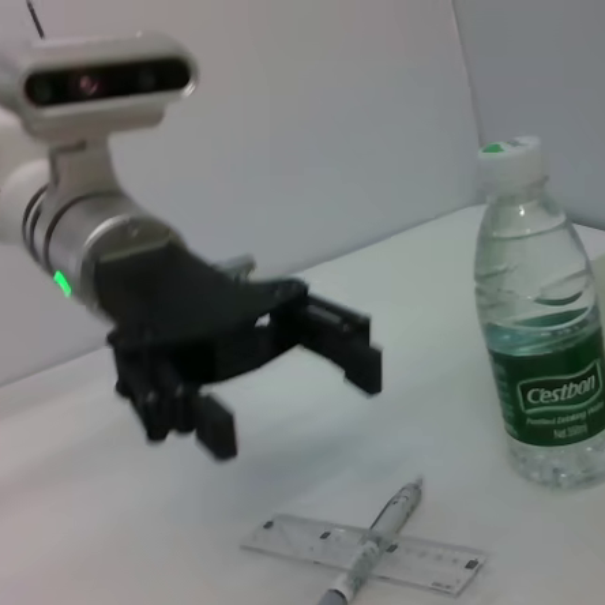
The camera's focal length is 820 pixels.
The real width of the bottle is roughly 5.6cm.
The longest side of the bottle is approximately 17.6cm.
